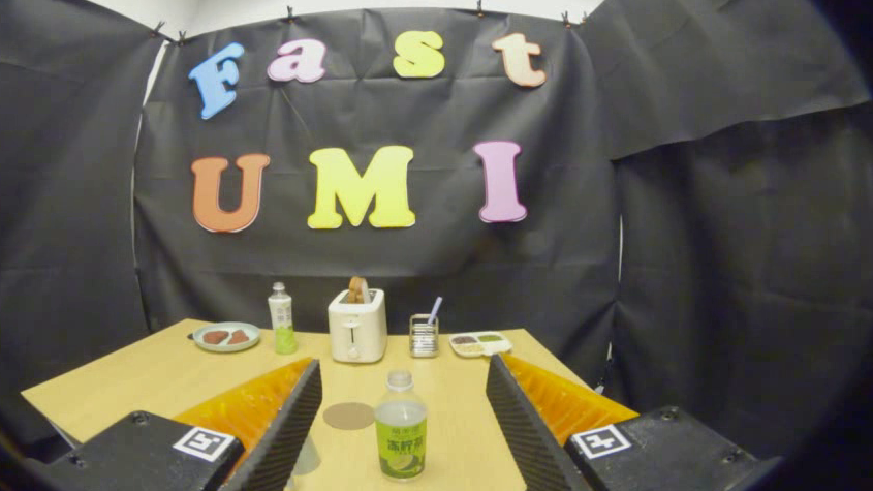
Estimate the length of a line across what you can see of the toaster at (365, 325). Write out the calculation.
Real span ≈ 13.4 cm
Edge pixels: (328, 327), (386, 324)
Span in pixels = √((386 - 328)² + (327 - 324)²) = 58 px
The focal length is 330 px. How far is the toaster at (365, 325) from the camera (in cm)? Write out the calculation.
Depth = focal length · real span / span in pixels = 330 · 13.4 / 58 = 76.2 cm
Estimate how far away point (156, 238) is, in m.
0.98
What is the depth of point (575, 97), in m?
1.05
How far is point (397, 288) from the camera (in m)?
1.01
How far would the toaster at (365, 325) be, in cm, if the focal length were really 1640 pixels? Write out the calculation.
Depth = focal length · real span / span in pixels = 1640 · 13.4 / 58 = 378.9 cm
